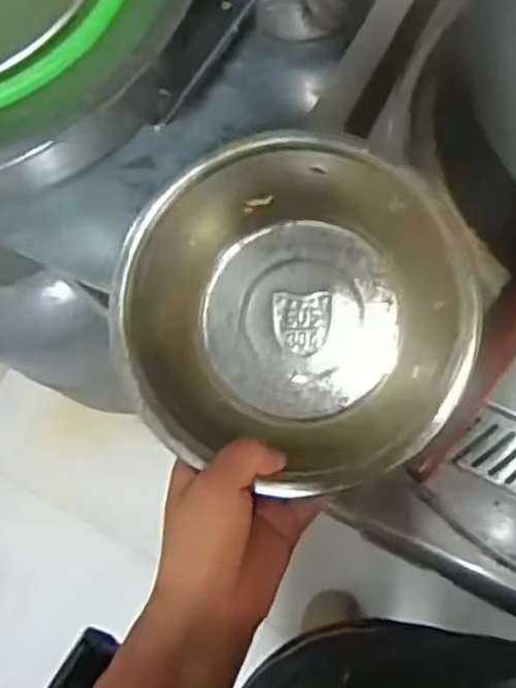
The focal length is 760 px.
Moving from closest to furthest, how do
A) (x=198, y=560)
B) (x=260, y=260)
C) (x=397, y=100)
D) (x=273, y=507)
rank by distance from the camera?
(x=198, y=560)
(x=273, y=507)
(x=260, y=260)
(x=397, y=100)

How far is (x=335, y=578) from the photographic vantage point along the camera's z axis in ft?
4.118

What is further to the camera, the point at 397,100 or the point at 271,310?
the point at 397,100

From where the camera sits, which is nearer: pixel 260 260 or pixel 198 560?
pixel 198 560

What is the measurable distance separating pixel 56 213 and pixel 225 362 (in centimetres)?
29.1

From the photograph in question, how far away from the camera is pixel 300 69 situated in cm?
68.6

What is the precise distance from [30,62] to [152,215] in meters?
0.262

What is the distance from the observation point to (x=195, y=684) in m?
0.377

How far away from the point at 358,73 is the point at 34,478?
1065mm

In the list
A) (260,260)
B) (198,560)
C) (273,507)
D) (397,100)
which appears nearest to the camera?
(198,560)

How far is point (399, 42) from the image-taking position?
0.708 m

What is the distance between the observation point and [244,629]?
1.271ft

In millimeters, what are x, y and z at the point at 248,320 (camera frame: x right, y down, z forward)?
(-5, -16, 494)

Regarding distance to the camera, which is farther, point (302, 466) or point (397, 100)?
point (397, 100)

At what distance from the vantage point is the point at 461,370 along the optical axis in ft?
1.326

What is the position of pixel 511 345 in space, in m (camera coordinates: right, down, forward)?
(0.160, 0.001, 0.467)

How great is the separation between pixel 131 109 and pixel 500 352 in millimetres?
349

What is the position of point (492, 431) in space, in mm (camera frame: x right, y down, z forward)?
(186, 69, 590)

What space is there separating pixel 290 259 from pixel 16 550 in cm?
115.1

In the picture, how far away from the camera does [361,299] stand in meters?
0.491

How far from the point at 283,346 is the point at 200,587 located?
16.8cm

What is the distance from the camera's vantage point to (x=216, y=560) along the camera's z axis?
0.381 m

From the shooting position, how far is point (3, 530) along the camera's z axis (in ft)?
4.797
